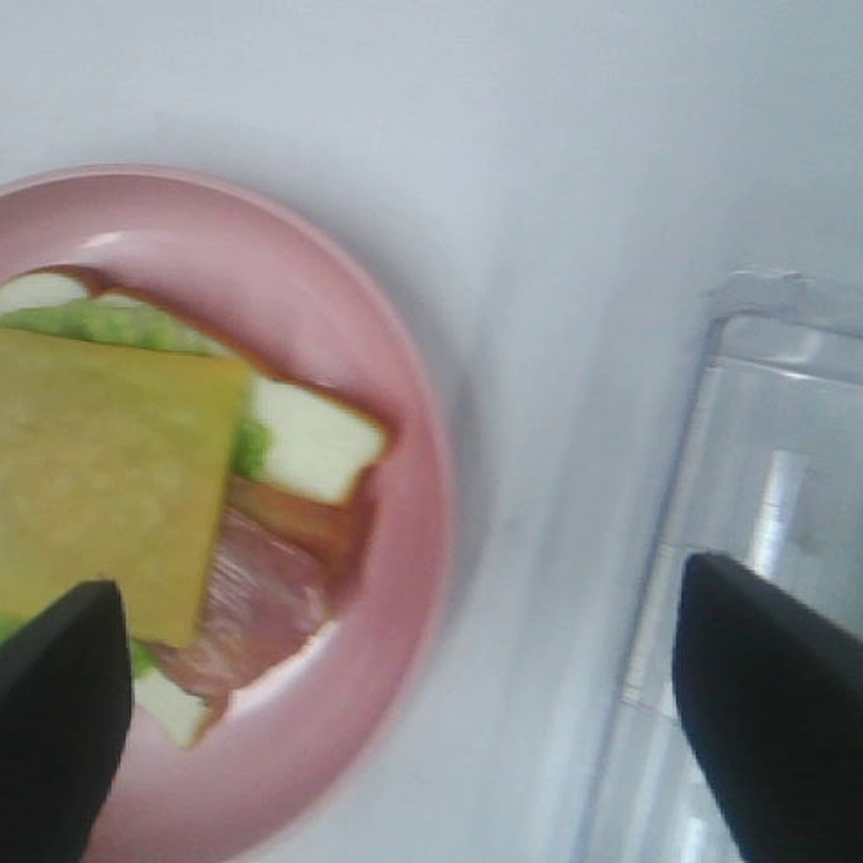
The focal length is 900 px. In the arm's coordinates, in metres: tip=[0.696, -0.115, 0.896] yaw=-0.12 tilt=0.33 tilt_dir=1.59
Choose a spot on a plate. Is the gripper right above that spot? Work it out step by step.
Plate: pixel (223, 252)
Spot straight below the gripper: (396, 486)
Error right in the picture ~ -0.053 m
Error up in the picture ~ 0.070 m
Picture right, in the arm's axes = (cos(yaw), sin(yaw)) = (cos(-0.12), sin(-0.12)) = (0.993, -0.120)
Picture up, in the arm's axes = (-sin(yaw), cos(yaw)) = (0.120, 0.993)
Move = error right * picture right + error up * picture up = -0.053 * (0.993, -0.120) + 0.070 * (0.120, 0.993) = (-0.044, 0.076) m
Target = tip + move = (0.696, -0.115) + (-0.044, 0.076) = (0.652, -0.039) m
Distance to move = sqrt((-0.044)**2 + 0.076**2) = 0.088 m
Lined up (within 0.02 m)? 0.088 >= 0.02, so no
